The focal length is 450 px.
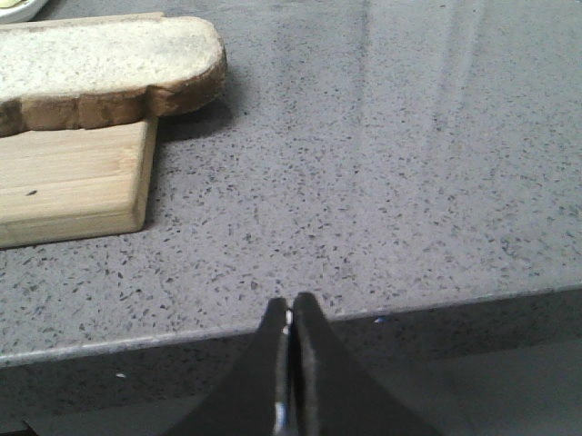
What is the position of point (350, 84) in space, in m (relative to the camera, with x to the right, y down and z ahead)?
(0.040, -0.079, 0.290)

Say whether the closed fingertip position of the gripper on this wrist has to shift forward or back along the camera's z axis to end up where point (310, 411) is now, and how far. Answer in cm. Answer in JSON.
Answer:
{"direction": "back", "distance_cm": 5.0}

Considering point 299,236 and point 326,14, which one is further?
point 326,14

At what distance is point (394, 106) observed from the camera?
0.266 metres

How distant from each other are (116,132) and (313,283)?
12.6cm

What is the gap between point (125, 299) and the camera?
0.540ft

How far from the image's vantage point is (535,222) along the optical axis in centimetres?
18.9

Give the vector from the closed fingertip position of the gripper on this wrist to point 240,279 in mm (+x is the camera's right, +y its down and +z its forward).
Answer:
(-21, -5, 54)

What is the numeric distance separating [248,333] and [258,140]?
120 millimetres

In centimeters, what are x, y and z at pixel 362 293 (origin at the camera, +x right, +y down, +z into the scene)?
(2.7, 3.2, 16.4)

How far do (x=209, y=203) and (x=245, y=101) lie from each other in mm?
99

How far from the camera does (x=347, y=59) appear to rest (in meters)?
0.321

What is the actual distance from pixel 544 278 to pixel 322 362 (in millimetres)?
124

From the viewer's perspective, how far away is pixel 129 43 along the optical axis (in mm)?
262

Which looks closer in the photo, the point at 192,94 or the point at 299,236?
the point at 299,236

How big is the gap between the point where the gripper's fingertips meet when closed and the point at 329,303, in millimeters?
46

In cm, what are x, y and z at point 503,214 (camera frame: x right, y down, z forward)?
(9.2, 0.3, 19.4)

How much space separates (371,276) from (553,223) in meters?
0.083

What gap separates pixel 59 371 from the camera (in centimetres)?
15.2

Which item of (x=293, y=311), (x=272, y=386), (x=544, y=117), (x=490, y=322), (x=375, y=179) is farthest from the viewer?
(x=544, y=117)

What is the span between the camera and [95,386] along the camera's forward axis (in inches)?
6.21

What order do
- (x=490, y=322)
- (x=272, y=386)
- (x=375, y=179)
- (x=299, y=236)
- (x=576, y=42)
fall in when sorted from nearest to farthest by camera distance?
1. (x=272, y=386)
2. (x=490, y=322)
3. (x=299, y=236)
4. (x=375, y=179)
5. (x=576, y=42)

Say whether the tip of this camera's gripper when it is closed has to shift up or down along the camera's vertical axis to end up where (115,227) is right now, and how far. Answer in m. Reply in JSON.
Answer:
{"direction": "up", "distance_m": 0.024}

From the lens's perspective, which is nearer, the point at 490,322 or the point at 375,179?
the point at 490,322

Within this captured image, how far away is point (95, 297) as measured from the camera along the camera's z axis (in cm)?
16.5

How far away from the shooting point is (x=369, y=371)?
173mm

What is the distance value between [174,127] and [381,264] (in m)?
0.147
